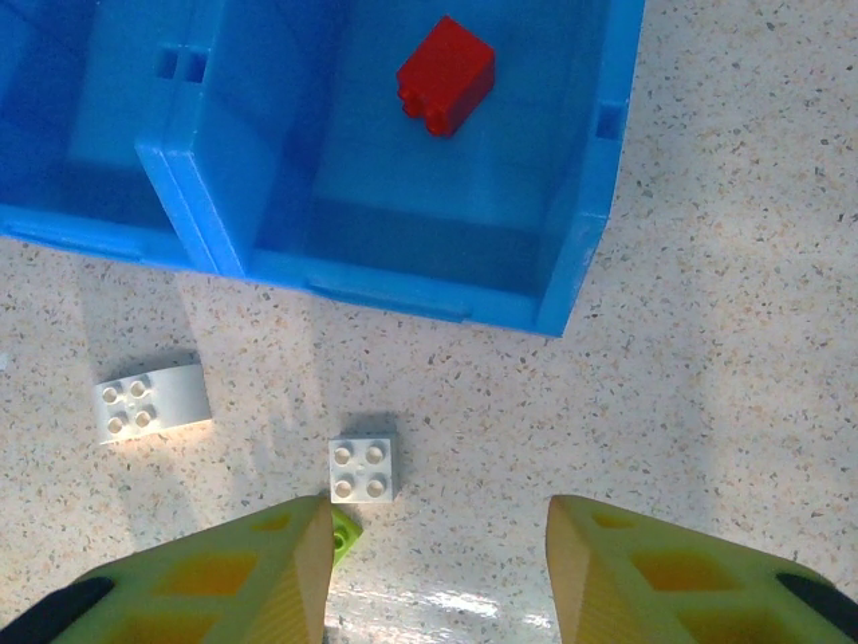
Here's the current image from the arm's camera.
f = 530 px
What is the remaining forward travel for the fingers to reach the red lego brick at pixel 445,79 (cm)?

20.9 cm.

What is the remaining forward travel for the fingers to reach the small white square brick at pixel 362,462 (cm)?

13.5 cm.

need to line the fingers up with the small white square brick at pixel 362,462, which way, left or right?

Left.

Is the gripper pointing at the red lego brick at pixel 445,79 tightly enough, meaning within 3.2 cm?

No.

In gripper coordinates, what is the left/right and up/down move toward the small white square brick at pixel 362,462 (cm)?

Left: 3.6 cm and down: 10.3 cm.

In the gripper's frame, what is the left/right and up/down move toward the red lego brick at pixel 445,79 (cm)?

Right: 0.5 cm and up: 6.8 cm.

